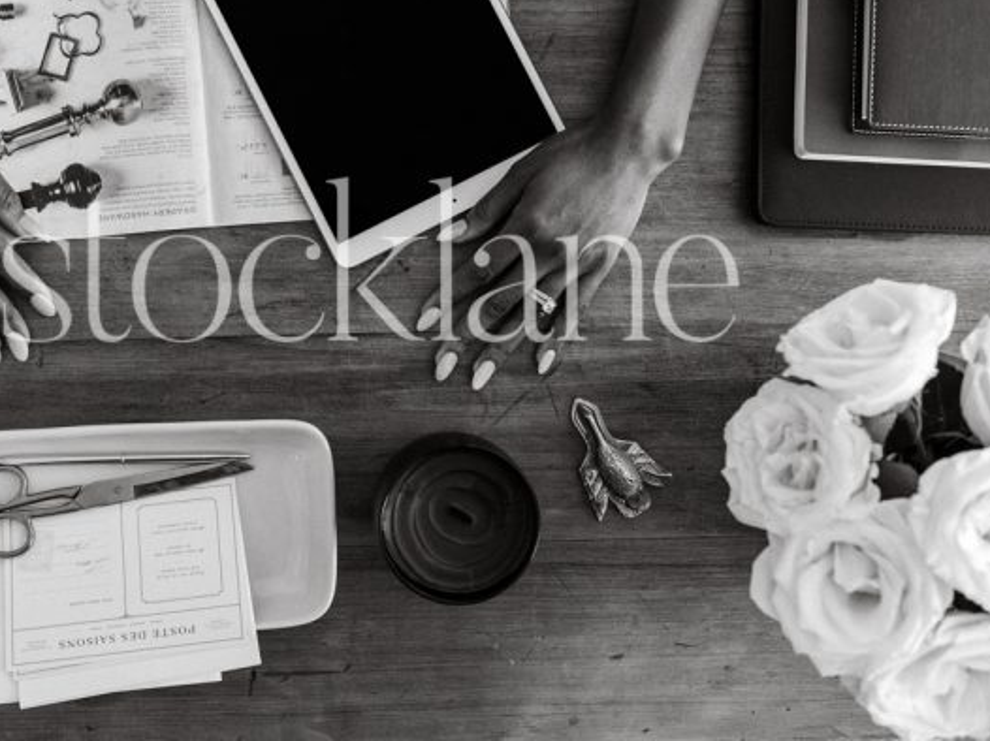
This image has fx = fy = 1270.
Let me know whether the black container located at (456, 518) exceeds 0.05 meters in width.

Yes

